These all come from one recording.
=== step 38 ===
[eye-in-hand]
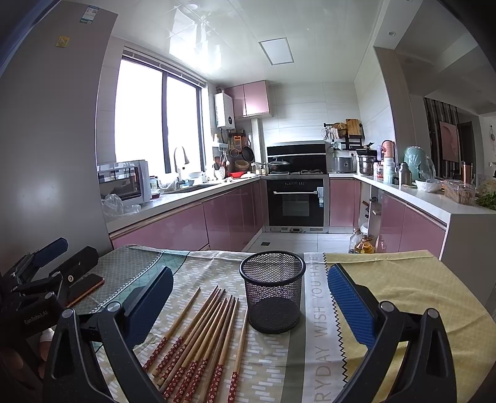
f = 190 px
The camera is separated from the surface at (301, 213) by 2.46 m.
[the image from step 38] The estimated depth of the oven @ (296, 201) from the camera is 2.43 m.
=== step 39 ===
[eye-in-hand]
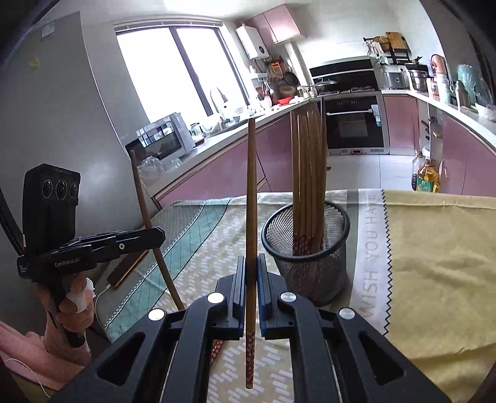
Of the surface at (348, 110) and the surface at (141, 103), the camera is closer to the surface at (141, 103).
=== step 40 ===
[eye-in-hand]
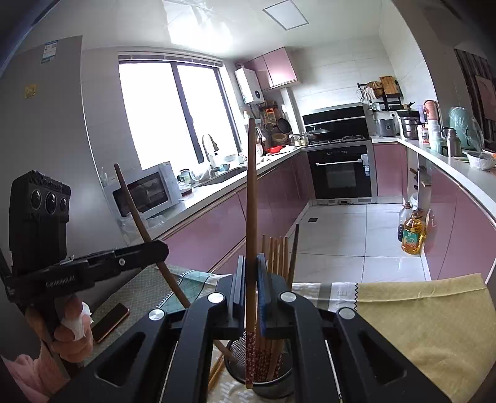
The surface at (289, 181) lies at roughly 1.92 m from the camera.
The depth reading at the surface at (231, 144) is 2.30 m.
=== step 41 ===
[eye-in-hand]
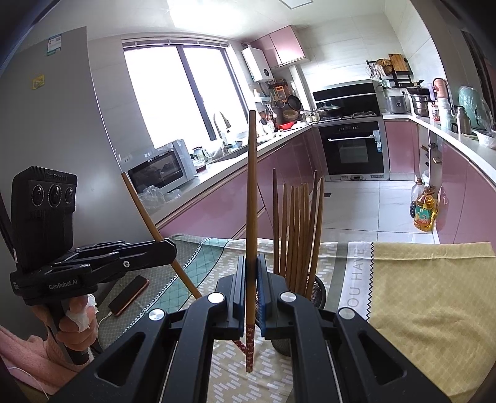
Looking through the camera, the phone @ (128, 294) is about 0.41 m away.
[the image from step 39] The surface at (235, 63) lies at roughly 1.84 m from the camera.
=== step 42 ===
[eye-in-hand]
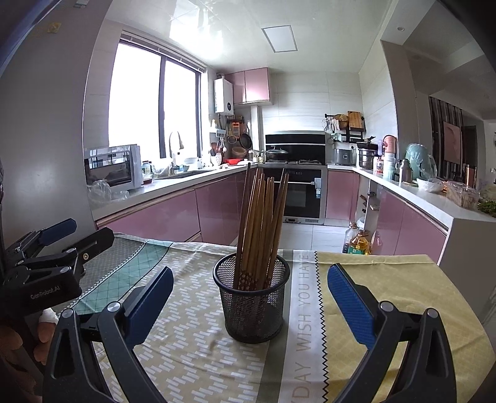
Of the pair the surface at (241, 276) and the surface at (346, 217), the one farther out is the surface at (346, 217).
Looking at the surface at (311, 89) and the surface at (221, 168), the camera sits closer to the surface at (221, 168).
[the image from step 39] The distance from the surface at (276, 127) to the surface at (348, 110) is 1.09 m.
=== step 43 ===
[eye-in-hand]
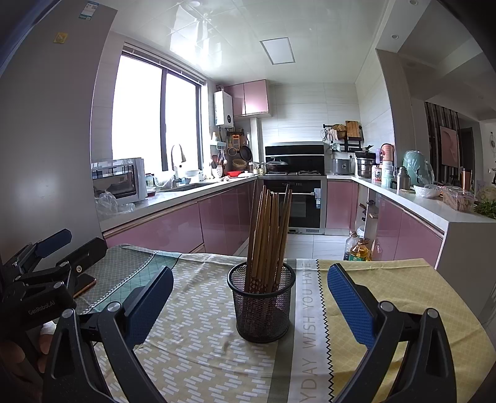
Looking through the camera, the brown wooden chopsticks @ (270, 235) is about 0.28 m away.
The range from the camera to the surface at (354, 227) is 2.09 m.
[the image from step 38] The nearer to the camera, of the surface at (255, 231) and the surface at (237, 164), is the surface at (255, 231).
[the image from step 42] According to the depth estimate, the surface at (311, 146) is 2.47 m from the camera.
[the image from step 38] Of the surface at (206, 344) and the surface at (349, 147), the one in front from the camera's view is the surface at (206, 344).
